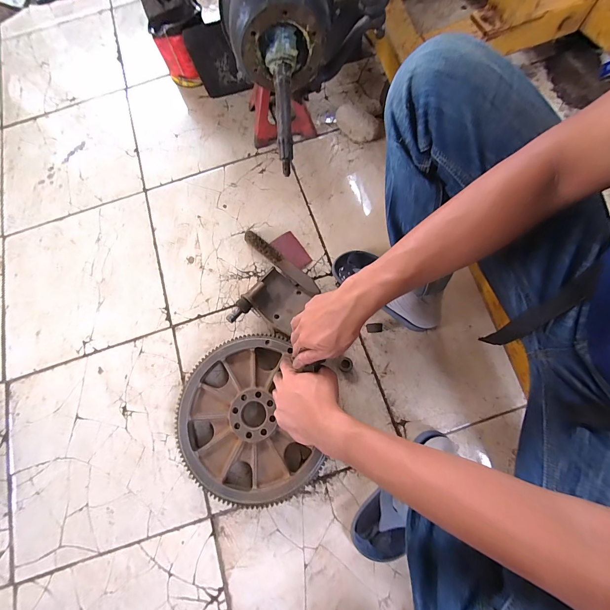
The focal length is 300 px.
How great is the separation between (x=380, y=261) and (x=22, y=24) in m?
1.543

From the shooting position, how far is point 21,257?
78.3 cm

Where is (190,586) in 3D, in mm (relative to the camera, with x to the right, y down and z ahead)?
(-217, 533, 574)

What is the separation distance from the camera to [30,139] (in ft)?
2.941

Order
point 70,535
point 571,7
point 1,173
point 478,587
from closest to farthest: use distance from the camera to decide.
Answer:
point 478,587 → point 70,535 → point 571,7 → point 1,173

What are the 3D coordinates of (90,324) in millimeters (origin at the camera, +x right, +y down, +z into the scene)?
(-515, 47, 729)

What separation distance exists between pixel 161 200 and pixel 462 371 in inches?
33.66

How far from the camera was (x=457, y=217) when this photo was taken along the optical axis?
0.985 ft

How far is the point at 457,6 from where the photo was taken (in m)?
0.922

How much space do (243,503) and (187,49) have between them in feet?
3.533

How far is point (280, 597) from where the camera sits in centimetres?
55.9

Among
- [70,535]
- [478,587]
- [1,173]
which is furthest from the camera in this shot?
[1,173]

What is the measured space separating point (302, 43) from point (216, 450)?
29.83 inches

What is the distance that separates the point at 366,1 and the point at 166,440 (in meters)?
0.881

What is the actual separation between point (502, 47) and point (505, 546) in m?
0.978

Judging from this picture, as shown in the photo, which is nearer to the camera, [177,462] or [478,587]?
[478,587]

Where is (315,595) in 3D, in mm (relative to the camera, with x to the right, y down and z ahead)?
(19, 531, 554)

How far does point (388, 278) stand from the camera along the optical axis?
33.5 centimetres

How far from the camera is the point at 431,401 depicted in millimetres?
635

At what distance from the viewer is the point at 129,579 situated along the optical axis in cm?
57.8

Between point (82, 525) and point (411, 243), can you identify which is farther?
point (82, 525)

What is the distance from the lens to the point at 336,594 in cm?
55.5
